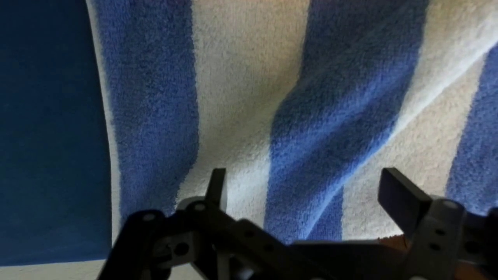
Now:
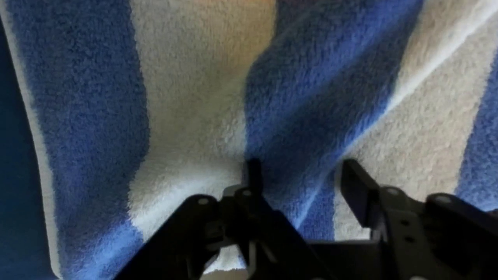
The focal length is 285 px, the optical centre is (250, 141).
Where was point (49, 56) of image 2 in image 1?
[130, 88]
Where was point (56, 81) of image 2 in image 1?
[133, 106]
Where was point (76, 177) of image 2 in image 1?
[140, 178]
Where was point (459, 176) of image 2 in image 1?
[446, 190]
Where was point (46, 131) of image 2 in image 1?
[120, 142]
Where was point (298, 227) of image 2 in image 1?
[313, 225]
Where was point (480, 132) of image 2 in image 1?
[462, 156]
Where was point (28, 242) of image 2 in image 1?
[95, 227]
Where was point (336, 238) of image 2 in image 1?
[343, 235]
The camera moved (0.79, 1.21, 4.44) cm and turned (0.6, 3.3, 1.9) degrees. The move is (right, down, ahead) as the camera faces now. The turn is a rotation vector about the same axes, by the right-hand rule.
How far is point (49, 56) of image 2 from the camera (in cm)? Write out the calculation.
In image 1: (130, 88)
Lens distortion: small
With the camera's turn undone = (130, 88) rotated by (-0.6, -3.3, -1.9) degrees = (109, 94)
Disparity in x = 109 − 49 = 60 px
Pixels from centre = 109 − 250 = -141 px
Depth = (focal length × move right − pixels from centre × move ahead) / disparity = (285 × 0.79 − (-141) × 4.44) / 60 = (225.15 − (-626.04)) / 60 = 851.19 / 60 = 14.2 cm
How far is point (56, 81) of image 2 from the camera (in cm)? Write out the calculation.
In image 1: (133, 106)
Lens distortion: small
With the camera's turn undone = (133, 106) rotated by (-0.6, -3.3, -1.9) degrees = (112, 112)
Disparity in x = 112 − 56 = 56 px
Pixels from centre = 112 − 250 = -138 px
Depth = (focal length × move right − pixels from centre × move ahead) / disparity = (285 × 0.79 − (-138) × 4.44) / 56 = (225.15 − (-612.72)) / 56 = 837.87 / 56 = 15.0 cm
